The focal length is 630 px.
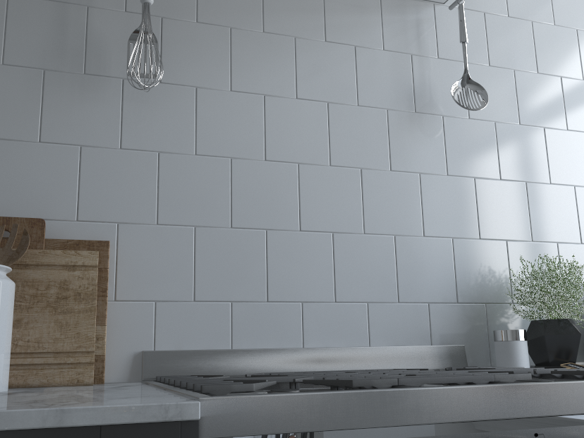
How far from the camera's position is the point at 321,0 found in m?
1.63

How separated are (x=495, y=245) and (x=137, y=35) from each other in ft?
3.40

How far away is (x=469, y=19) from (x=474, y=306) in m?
0.81

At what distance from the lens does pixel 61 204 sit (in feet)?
4.29

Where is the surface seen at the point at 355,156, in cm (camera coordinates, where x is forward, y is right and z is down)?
(157, 16, -16)

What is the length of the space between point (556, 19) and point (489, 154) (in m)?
0.54

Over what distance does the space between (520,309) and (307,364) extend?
56 cm

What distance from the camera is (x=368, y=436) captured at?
31.1 inches

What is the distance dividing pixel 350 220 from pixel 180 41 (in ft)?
1.93

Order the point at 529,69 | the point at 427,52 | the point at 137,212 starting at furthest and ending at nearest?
1. the point at 529,69
2. the point at 427,52
3. the point at 137,212

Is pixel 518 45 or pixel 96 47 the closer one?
pixel 96 47

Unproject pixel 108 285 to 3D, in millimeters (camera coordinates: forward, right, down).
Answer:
(1279, -377, 136)

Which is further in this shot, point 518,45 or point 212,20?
point 518,45

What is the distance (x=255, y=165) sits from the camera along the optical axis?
58.0 inches

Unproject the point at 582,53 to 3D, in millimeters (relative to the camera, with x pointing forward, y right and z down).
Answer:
(1907, 882, -500)

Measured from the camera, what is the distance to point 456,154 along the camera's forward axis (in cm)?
167

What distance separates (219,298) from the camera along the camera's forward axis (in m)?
1.38

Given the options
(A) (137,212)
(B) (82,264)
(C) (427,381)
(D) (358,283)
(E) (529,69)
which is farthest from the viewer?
(E) (529,69)

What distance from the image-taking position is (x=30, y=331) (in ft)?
3.79

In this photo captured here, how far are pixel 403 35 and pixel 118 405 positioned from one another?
1326 mm

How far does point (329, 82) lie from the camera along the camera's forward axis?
1588 millimetres

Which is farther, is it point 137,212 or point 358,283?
point 358,283

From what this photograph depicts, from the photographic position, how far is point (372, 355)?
146 cm
